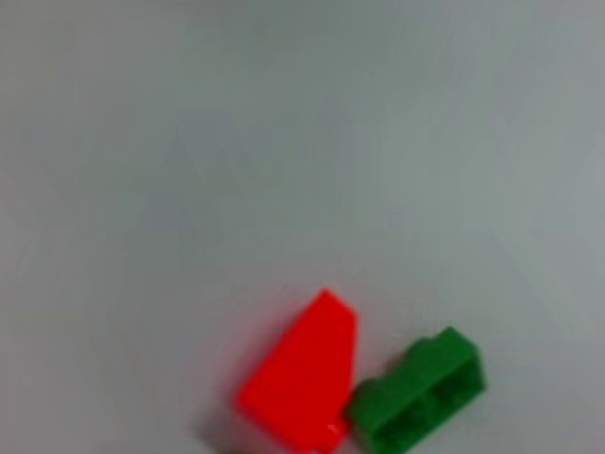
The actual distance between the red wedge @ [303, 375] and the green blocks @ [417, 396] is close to 2.4 centimetres.
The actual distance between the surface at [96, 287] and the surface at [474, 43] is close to 11.2 centimetres.
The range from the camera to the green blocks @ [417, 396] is 21.1 centimetres.
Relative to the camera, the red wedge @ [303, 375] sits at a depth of 21.0 centimetres.
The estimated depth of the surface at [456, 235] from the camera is 23.8 centimetres.
